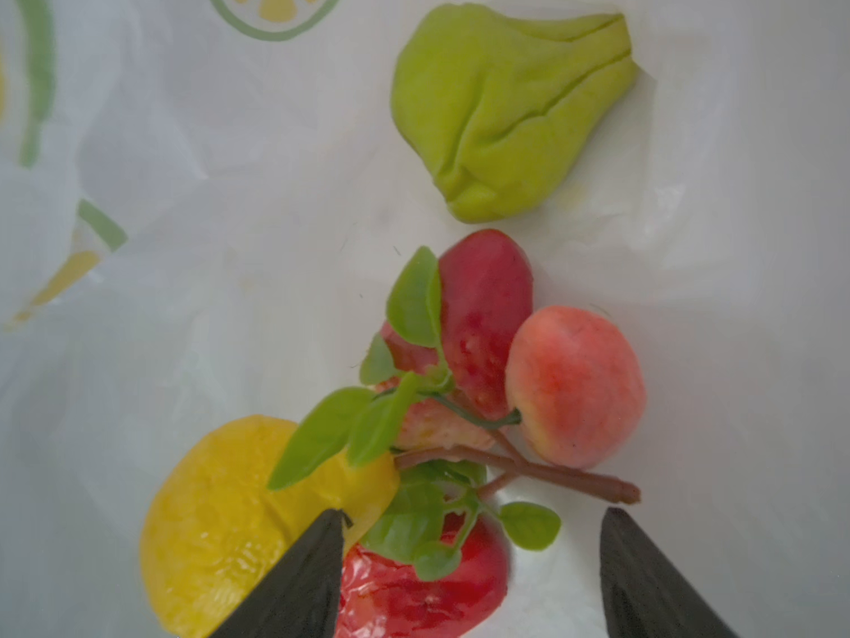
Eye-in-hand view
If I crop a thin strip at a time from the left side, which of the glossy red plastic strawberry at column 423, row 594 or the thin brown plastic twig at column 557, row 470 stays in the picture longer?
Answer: The thin brown plastic twig
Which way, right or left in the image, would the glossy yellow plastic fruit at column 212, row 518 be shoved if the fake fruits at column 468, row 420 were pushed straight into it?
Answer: Left
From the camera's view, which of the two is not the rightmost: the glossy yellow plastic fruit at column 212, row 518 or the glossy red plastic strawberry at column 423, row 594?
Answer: The glossy yellow plastic fruit
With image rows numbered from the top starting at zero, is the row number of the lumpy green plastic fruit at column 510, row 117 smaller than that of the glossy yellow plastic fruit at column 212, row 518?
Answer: Yes
